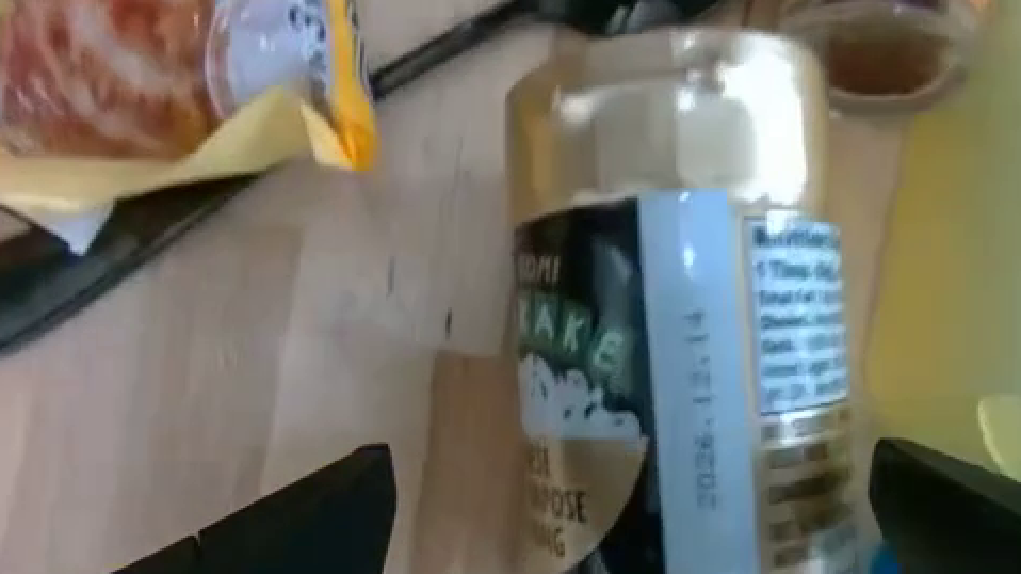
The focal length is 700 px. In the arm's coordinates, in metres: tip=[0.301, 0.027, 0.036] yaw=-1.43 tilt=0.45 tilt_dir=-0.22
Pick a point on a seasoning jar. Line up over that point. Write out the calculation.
Seasoning jar: at (687, 348)
Where the gripper would land: (651, 480)
Gap right in the picture ≈ 0.002 m
Gap up in the picture ≈ 0.020 m
Picture right, in the arm's axes = (cos(yaw), sin(yaw)) = (cos(-1.43), sin(-1.43)) = (0.140, -0.990)
Picture up, in the arm's axes = (-sin(yaw), cos(yaw)) = (0.990, 0.140)
Move = gap right × picture right + gap up × picture up = 0.002 × (0.140, -0.990) + 0.020 × (0.990, 0.140) = (0.020, 0.001) m
Target = tip + move = (0.301, 0.027) + (0.020, 0.001) = (0.321, 0.028) m
Length of the move = √(0.020² + 0.001²) = 0.02002 m
Lined up already (within 0.02 m)? 0.02002 ≥ 0.02, so no
